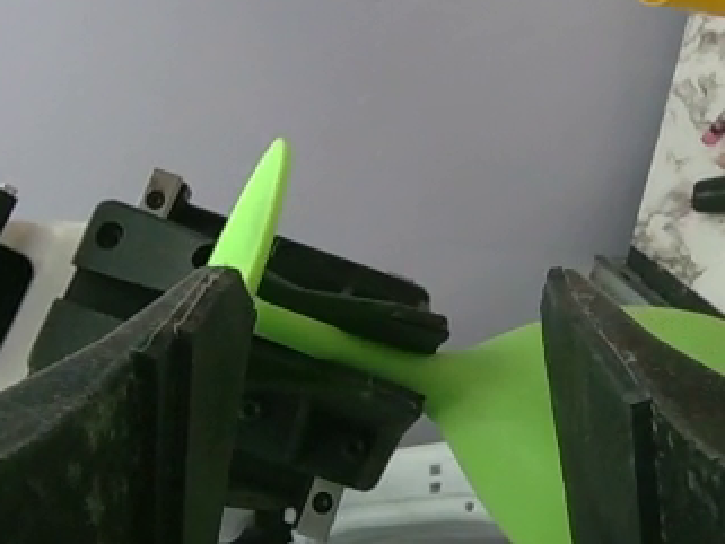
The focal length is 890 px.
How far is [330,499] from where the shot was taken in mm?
263

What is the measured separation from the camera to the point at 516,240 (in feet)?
2.494

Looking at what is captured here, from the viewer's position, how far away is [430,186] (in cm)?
73.6

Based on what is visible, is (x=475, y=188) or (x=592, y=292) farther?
(x=475, y=188)

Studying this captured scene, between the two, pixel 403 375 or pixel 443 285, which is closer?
pixel 403 375

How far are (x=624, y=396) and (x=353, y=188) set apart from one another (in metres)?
0.646

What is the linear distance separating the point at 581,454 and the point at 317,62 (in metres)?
0.613

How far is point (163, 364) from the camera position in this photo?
0.106m

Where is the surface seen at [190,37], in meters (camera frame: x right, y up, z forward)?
(-0.132, 0.181, 0.676)

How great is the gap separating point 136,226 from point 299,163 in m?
0.472

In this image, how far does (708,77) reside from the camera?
634 millimetres

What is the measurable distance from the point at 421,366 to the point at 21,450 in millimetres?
124

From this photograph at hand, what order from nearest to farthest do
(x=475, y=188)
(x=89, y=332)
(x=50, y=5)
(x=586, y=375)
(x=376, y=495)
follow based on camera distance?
(x=586, y=375), (x=89, y=332), (x=376, y=495), (x=50, y=5), (x=475, y=188)

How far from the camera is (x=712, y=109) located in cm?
62.3

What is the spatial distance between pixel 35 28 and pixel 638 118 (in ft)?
1.605

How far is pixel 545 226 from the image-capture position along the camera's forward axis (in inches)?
29.89

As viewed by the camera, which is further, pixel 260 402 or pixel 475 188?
pixel 475 188

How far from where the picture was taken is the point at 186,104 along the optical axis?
69.2cm

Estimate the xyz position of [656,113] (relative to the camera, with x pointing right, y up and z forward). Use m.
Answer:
(0.253, 0.136, 0.738)

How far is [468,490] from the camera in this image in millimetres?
519

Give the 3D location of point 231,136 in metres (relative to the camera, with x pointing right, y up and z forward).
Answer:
(-0.103, 0.108, 0.704)

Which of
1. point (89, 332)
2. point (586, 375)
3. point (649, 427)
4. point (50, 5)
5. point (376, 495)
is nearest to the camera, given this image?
point (649, 427)

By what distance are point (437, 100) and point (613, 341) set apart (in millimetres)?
627
